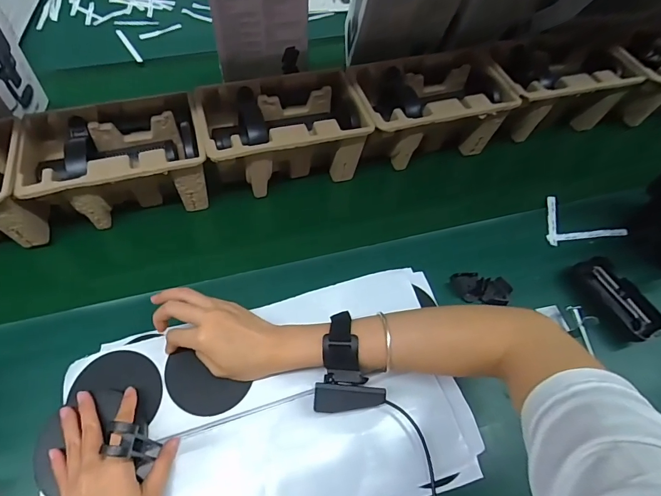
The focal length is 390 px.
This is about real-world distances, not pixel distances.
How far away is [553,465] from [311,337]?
0.735 feet

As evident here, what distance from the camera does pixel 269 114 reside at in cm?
55.9

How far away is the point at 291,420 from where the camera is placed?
1.275ft

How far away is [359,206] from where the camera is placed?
0.682 meters

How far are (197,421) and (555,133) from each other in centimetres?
74.5

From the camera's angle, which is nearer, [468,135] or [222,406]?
[222,406]

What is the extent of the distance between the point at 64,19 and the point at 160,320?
811 mm

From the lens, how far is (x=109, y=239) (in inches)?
22.74

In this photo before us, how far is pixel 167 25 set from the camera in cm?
80.5

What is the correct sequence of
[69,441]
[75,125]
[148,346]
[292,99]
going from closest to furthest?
[69,441] → [148,346] → [75,125] → [292,99]

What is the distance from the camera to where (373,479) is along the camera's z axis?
380mm

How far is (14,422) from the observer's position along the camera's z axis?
394mm

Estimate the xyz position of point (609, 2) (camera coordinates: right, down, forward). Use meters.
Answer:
(0.406, -0.360, 0.609)

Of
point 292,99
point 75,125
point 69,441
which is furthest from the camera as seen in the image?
point 292,99

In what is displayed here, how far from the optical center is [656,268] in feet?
1.973

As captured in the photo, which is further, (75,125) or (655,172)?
(655,172)

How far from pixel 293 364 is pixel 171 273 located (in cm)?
32.0

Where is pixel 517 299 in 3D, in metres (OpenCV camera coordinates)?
(0.234, 0.066, 0.515)

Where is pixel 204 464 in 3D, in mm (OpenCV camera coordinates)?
(-123, 210, 370)

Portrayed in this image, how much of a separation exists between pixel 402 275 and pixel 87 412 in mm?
371

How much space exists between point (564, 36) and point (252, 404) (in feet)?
2.402

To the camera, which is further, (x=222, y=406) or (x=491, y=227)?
(x=491, y=227)

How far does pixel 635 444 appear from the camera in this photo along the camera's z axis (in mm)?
228
